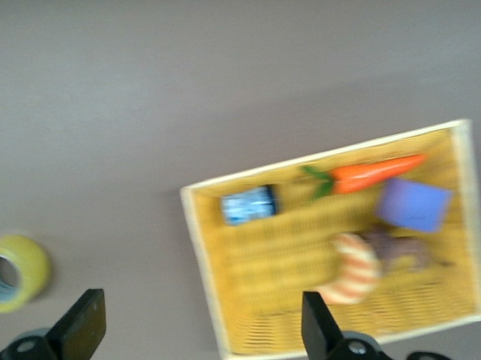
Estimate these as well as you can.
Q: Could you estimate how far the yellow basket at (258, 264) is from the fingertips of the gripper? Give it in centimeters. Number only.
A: 39.0
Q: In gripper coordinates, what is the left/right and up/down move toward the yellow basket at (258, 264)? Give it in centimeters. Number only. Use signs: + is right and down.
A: (6.2, 12.4)
